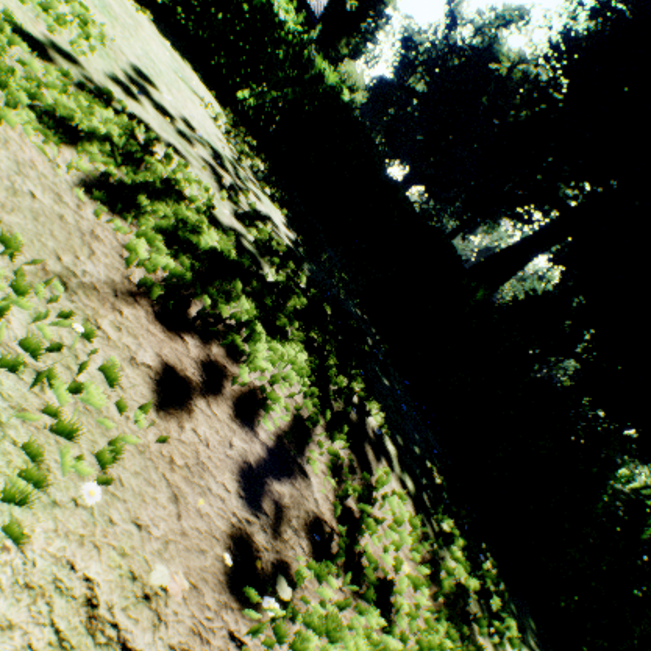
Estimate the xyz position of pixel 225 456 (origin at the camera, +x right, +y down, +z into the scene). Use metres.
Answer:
(-0.57, 0.75, 2.75)

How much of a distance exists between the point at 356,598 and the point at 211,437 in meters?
1.32

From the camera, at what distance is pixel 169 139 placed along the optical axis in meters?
5.51

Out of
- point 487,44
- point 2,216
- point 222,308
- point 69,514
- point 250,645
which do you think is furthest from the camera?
point 487,44

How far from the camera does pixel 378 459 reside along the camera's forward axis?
16.0 feet

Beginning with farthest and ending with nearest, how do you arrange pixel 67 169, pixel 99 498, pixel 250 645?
1. pixel 67 169
2. pixel 250 645
3. pixel 99 498

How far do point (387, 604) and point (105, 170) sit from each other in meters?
3.50

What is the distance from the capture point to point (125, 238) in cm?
334

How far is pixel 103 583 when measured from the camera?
5.01ft

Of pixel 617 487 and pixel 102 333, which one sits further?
pixel 617 487

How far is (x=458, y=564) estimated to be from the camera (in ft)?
15.6

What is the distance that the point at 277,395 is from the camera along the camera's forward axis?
3.71m

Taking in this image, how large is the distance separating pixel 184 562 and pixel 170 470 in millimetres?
454

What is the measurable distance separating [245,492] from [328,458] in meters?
1.36

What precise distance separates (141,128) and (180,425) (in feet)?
11.3

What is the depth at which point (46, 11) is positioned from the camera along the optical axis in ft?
15.7

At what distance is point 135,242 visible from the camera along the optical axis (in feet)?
10.8

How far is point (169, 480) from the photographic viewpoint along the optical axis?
2169 millimetres

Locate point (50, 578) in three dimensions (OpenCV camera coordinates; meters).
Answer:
(-0.82, 0.76, 1.40)

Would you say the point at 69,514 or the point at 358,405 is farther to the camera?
the point at 358,405

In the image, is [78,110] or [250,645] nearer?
[250,645]

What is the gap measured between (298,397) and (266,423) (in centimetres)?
80

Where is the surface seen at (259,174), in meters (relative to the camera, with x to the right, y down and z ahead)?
(-1.24, -2.74, 9.31)
